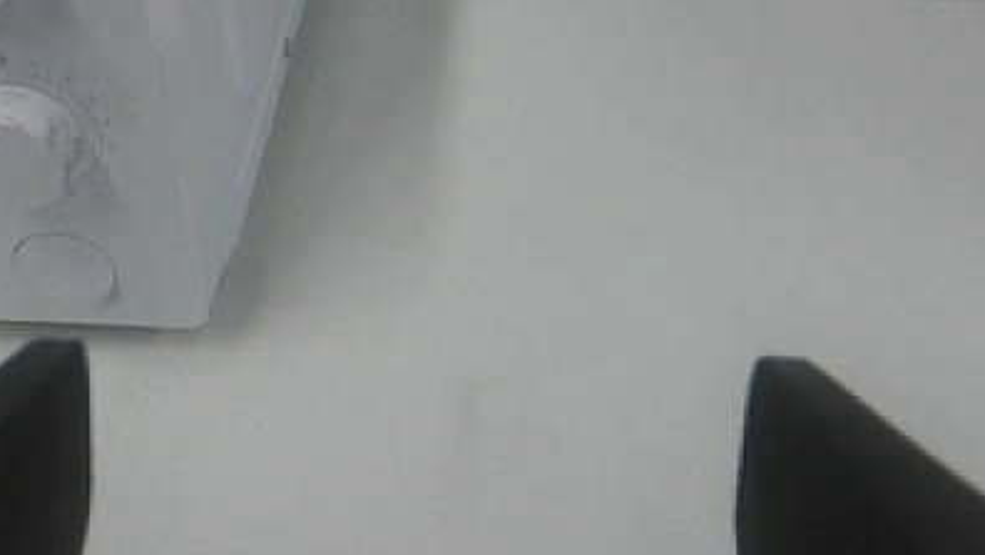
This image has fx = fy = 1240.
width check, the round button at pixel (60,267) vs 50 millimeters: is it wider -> no
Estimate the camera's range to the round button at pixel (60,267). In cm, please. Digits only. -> 43.2
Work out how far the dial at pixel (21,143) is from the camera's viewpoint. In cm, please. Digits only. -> 37.3
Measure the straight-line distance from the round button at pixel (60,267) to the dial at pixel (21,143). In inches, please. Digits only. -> 2.9
